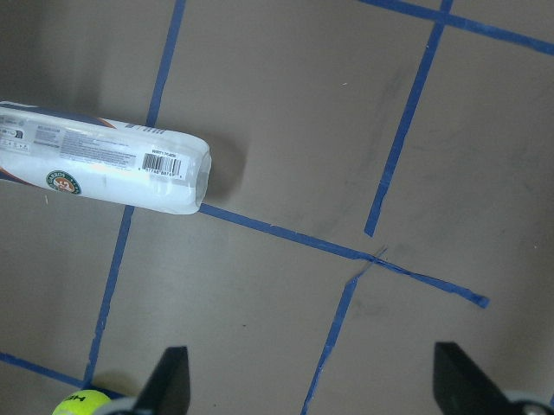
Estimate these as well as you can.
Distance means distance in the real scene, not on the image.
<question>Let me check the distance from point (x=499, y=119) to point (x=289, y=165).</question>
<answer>Around 202 millimeters.</answer>
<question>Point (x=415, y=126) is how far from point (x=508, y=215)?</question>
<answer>Around 125 millimeters.</answer>
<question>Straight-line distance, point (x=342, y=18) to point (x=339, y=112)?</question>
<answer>Around 87 millimeters.</answer>
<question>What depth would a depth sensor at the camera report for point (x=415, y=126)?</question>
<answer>Around 386 millimeters.</answer>
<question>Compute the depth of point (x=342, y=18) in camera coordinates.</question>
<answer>Around 378 millimeters.</answer>
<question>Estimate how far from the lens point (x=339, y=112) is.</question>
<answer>Around 390 millimeters.</answer>
